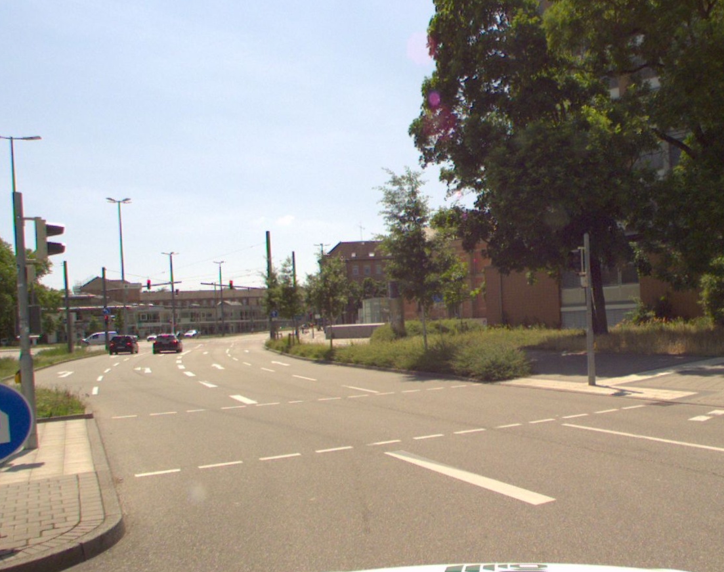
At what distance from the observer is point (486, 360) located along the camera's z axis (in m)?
17.2

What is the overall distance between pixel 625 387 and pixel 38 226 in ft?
36.2

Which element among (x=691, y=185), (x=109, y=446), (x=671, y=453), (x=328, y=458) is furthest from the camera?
(x=691, y=185)

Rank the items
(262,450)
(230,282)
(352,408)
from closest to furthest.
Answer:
(262,450) < (352,408) < (230,282)

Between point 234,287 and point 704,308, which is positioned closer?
point 704,308

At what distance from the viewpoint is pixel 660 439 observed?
7563mm

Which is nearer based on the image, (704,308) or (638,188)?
(638,188)

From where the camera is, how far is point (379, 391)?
1590 centimetres

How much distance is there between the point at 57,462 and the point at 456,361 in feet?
38.9

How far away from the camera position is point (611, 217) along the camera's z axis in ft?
68.8

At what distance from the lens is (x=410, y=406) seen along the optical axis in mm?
12545

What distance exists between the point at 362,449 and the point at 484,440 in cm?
160

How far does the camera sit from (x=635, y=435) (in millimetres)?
7956

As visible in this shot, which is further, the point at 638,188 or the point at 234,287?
the point at 234,287

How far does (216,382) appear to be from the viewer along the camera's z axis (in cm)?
2177

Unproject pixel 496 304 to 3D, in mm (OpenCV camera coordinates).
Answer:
(9605, 1257, 44056)

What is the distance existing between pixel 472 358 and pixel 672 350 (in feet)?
22.7

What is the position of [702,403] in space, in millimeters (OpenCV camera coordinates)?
(5990, 2032, 10244)

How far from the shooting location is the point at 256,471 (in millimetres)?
7273

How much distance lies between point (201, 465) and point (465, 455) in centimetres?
307

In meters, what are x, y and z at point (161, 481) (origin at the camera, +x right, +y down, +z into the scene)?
(-2.01, 2.00, 7.01)

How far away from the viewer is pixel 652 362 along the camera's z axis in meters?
17.1

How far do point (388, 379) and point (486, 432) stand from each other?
10696 mm
